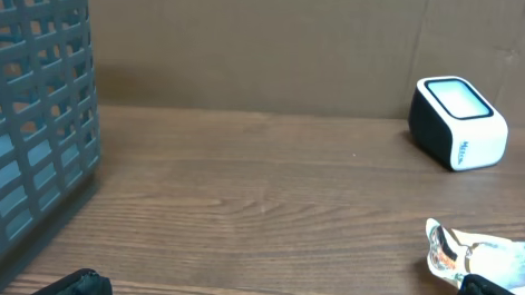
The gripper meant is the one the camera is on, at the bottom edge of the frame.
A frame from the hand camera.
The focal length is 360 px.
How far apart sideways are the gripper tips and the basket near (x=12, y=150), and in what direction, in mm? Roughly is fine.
195 left
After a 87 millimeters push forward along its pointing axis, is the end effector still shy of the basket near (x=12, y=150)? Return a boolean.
true
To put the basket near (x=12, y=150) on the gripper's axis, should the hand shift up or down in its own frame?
down
